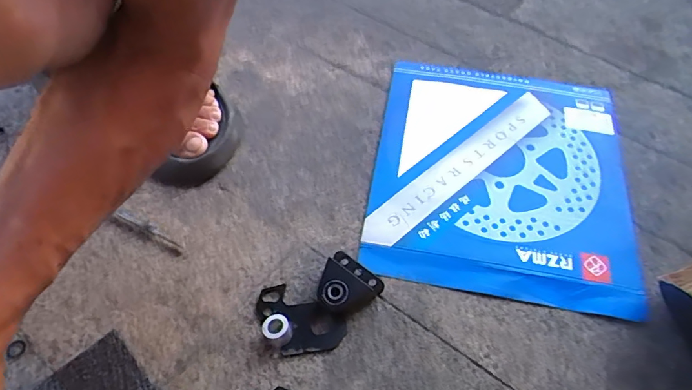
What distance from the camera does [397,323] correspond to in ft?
1.23

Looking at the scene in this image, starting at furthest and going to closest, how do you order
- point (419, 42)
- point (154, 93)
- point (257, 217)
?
point (419, 42) > point (257, 217) > point (154, 93)

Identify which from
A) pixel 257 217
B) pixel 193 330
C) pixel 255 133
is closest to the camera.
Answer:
pixel 193 330

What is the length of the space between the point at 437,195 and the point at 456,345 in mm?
138

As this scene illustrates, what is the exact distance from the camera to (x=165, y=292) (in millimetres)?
388

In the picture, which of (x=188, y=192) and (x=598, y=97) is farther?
(x=598, y=97)

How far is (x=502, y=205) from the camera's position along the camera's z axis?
431 millimetres

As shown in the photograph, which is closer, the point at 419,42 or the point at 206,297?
the point at 206,297

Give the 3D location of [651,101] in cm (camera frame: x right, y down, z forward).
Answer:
(33.4, -10.3, 50.8)

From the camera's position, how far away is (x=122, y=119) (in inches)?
10.94

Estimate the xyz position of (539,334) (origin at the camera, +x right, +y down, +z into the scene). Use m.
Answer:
(0.155, 0.112, 0.373)

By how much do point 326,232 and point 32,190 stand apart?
0.744 feet

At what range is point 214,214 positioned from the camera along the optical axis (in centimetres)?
42.9

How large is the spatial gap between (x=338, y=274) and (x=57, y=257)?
0.19 m

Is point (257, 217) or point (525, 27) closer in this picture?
point (257, 217)

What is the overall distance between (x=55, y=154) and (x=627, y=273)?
44.1cm

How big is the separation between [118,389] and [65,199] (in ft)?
0.51

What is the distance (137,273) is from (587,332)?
37.5cm

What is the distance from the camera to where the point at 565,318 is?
1.248 ft

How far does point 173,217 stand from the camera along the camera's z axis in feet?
1.40

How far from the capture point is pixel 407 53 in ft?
1.77

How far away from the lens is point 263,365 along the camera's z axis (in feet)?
1.18

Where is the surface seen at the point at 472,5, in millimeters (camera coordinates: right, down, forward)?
(161, -240, 589)
